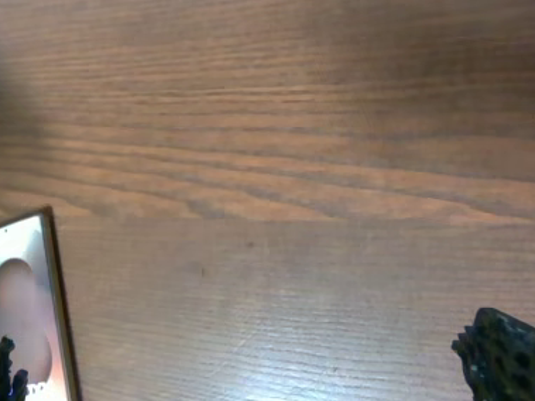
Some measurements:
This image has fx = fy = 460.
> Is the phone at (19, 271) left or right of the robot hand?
left
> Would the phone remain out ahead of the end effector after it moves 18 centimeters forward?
yes
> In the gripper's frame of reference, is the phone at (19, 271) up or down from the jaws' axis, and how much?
down: 13.2 centimeters
